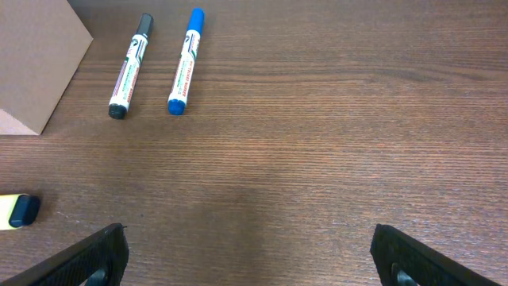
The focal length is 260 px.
**Question:** Would pulling the box located at (x=46, y=38) to the right bring it closer to the centre of the photo?
**Answer:** Yes.

**Question:** To back off from the black-capped marker located at (x=20, y=205), should the gripper head right or left in the camera's view?
**Answer:** Right.

**Question:** After a horizontal mirror of the image, is the black-capped marker located at (x=20, y=205) found to the left or right of the blue-capped marker located at (x=177, y=100)?
**Answer:** Right.

**Question:** Of the right or left border of the picture, which does the box located at (x=46, y=38) sit nearer to?
**Answer:** Left.

